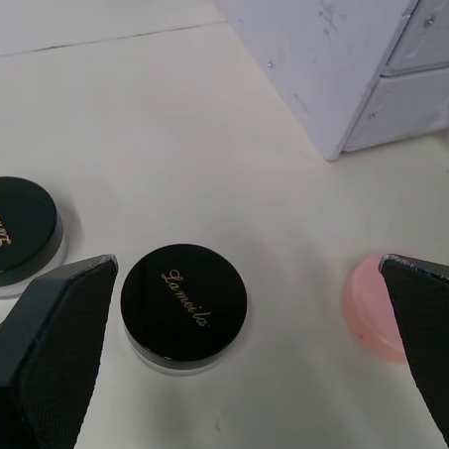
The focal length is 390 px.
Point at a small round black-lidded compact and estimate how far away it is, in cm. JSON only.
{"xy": [184, 296], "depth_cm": 15.3}
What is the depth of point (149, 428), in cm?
15.2
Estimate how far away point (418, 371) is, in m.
0.085
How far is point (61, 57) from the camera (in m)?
0.270
